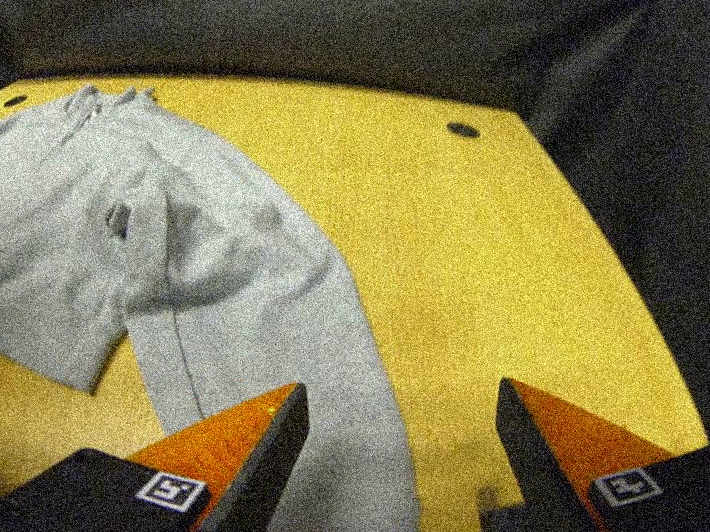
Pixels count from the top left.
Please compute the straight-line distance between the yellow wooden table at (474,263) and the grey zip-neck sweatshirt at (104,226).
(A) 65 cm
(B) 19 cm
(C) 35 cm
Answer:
C
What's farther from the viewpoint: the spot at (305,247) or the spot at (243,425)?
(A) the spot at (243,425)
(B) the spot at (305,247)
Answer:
B
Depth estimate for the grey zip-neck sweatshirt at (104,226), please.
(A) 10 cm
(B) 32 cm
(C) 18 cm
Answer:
B
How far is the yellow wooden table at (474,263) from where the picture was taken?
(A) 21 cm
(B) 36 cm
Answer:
B
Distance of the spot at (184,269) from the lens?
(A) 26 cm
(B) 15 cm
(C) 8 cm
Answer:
A
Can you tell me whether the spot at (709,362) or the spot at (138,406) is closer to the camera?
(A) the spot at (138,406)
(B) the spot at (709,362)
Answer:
A
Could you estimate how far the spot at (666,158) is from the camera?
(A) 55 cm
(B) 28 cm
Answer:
A
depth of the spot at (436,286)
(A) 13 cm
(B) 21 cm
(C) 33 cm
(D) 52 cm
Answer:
C
